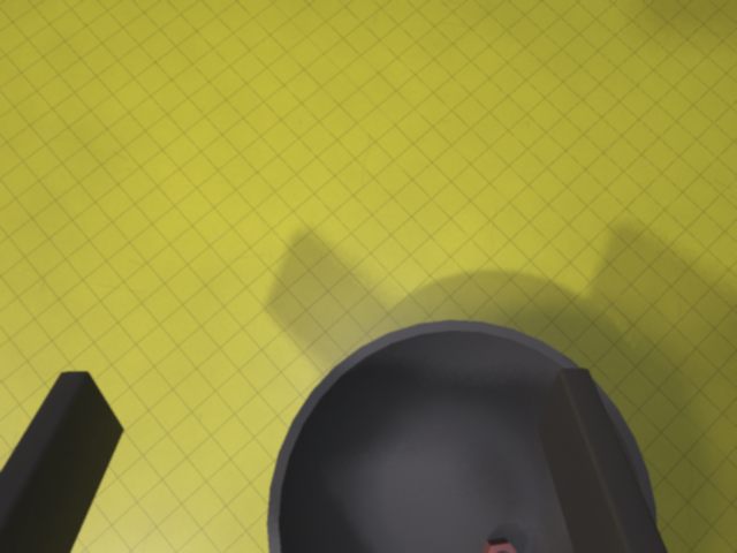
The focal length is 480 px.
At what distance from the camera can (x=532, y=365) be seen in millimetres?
140

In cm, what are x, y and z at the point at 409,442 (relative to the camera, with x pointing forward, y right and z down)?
(15.0, 1.3, 5.2)

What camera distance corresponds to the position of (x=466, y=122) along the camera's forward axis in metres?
0.18

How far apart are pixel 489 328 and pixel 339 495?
67mm

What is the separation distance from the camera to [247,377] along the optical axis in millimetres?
157

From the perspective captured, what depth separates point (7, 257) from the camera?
16.4 cm

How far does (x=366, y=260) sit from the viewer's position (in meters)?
0.17

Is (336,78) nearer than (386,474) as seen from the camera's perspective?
No

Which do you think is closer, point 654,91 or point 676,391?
point 676,391

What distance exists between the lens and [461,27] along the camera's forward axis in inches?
7.22

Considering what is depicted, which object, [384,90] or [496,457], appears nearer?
[496,457]

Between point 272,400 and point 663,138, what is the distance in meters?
0.17

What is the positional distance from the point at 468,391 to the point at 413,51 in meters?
0.12

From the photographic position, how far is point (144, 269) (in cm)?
16.4

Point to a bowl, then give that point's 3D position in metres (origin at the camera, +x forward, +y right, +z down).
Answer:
[428, 448], at (0.150, 0.019, 0.054)

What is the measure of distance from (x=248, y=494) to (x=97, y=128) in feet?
0.45

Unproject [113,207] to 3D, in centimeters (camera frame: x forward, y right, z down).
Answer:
(16.8, -8.9, -2.4)

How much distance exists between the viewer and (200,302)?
0.16 metres
